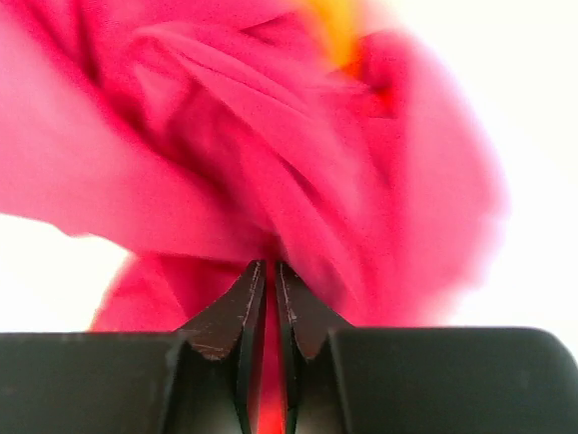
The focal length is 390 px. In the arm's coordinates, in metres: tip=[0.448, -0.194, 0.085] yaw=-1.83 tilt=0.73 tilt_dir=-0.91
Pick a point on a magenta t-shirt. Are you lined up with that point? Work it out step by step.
Magenta t-shirt: at (254, 156)
Going straight down, the gripper lands at: (263, 264)
Error right in the image ≈ -0.001 m
Error up in the image ≈ 0.041 m
Image right, in the arm's axes = (cos(yaw), sin(yaw)) = (cos(-1.83), sin(-1.83)) = (-0.256, -0.967)
Image up, in the arm's axes = (-sin(yaw), cos(yaw)) = (0.967, -0.256)
Move = error right · image right + error up · image up = -0.001 · (-0.256, -0.967) + 0.041 · (0.967, -0.256) = (0.040, -0.010) m
Target = tip + move = (0.448, -0.194) + (0.040, -0.010) = (0.488, -0.204) m
Distance to move = √(0.040² + (-0.010)²) = 0.041 m
Lined up (within 0.02 m)? 0.041 ≥ 0.02, so no
